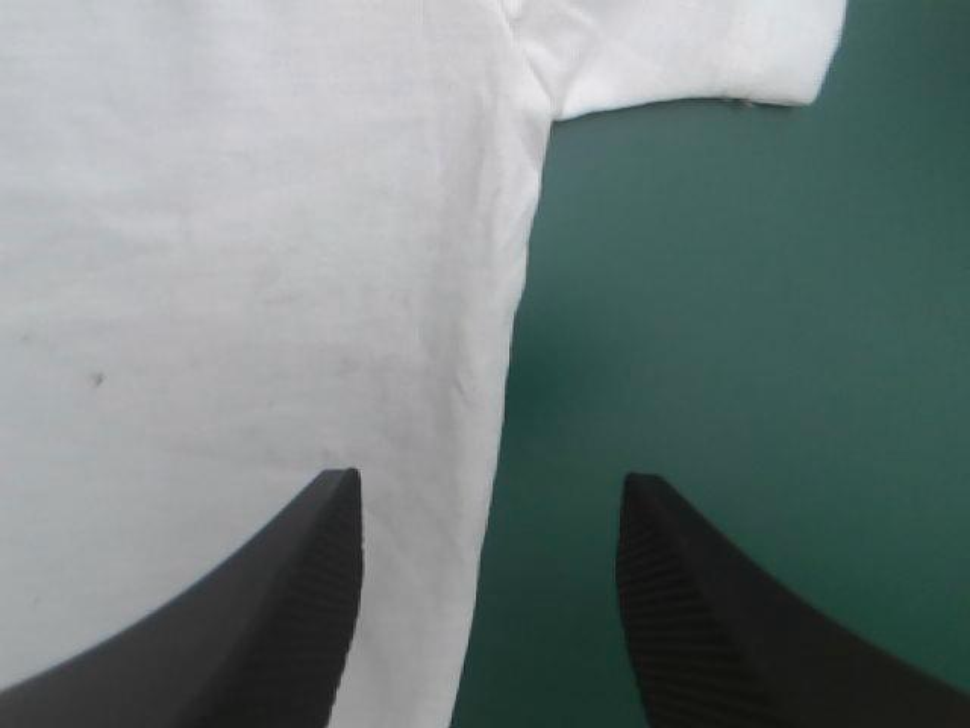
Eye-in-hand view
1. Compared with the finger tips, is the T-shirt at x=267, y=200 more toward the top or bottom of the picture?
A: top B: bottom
A: top
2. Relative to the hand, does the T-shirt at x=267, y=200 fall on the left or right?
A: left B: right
A: left
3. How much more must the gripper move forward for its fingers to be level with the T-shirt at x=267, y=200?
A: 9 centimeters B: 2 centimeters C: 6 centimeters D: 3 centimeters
C: 6 centimeters
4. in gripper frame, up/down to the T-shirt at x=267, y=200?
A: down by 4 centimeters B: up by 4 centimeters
B: up by 4 centimeters
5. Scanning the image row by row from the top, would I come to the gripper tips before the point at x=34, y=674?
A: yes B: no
A: yes
